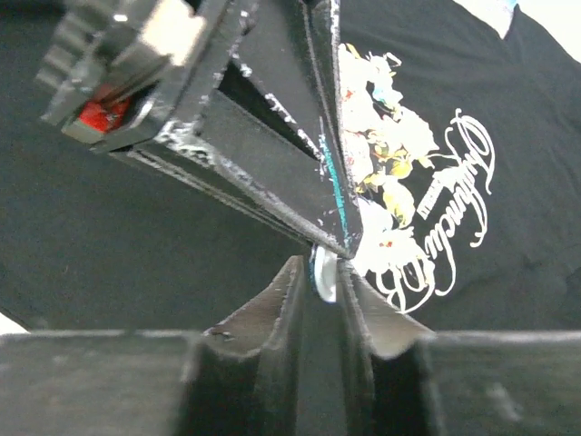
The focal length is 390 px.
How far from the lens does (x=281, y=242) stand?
0.911 feet

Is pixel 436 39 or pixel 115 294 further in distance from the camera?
pixel 436 39

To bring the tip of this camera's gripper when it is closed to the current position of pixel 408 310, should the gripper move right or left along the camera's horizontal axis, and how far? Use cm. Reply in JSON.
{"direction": "right", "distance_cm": 7.6}

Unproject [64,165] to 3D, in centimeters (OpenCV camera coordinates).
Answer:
(-13.9, -3.2, 25.4)

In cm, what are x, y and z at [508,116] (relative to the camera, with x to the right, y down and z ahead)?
(23.8, -11.1, 40.8)

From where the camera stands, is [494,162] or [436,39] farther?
[436,39]

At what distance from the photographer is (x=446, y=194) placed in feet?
1.11

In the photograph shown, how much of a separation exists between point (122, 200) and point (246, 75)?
0.19 meters

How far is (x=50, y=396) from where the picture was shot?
3.3cm

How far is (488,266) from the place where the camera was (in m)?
0.32

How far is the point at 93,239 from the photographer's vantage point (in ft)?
0.80

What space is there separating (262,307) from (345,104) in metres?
0.28

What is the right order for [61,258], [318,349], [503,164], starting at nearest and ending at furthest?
[61,258], [318,349], [503,164]

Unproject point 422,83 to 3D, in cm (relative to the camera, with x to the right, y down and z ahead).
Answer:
(13.4, -13.7, 38.7)

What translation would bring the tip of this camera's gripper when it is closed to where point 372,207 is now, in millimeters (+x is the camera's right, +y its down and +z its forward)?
(55, -26, 162)

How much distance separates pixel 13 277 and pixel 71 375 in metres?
0.23

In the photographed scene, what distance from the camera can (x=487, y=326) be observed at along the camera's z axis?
29.8 centimetres

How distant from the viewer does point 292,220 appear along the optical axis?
0.382 ft

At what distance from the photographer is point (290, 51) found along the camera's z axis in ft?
0.36

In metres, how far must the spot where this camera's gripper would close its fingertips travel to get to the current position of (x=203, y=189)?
0.05

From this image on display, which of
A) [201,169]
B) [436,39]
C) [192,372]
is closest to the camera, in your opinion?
[192,372]

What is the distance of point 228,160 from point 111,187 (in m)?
0.19

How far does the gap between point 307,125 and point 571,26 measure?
23.16 inches

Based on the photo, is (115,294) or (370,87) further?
(370,87)

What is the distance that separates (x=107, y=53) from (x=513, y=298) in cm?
34.2

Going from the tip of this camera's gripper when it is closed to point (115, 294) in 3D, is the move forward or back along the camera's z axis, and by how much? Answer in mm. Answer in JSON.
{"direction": "forward", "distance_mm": 87}

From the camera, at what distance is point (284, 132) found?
0.11 m
